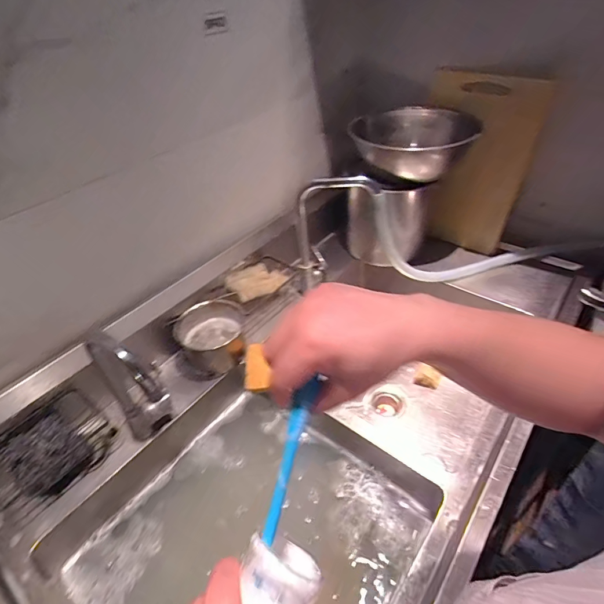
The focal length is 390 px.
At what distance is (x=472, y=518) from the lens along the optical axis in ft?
2.08

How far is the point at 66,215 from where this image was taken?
71.8 cm

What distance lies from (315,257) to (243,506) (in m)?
0.65

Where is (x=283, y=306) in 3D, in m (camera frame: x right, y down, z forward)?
(-0.051, 0.012, 1.088)

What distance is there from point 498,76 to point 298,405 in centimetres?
109.5

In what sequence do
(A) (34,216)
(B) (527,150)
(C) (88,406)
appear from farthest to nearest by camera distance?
1. (B) (527,150)
2. (C) (88,406)
3. (A) (34,216)

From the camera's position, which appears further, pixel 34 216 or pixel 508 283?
pixel 508 283

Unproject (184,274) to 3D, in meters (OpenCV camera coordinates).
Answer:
(-0.312, -0.073, 1.039)

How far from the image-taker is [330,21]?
1.11 m

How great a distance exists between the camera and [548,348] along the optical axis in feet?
1.12

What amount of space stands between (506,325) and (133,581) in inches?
30.33

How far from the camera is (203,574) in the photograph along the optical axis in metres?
0.72

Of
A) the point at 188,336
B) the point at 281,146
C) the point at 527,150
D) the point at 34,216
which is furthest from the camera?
the point at 281,146

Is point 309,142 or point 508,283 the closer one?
point 508,283

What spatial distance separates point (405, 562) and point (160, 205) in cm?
92.7

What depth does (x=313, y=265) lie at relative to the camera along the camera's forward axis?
3.567ft

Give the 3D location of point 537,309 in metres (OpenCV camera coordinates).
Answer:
(0.618, 0.019, 1.028)

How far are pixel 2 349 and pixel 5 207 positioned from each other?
0.811 feet

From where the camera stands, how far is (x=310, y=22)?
115.7 cm

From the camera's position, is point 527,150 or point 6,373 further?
point 527,150

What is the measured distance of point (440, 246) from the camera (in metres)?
1.25

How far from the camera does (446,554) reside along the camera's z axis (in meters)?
0.60

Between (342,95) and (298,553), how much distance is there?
1386 mm
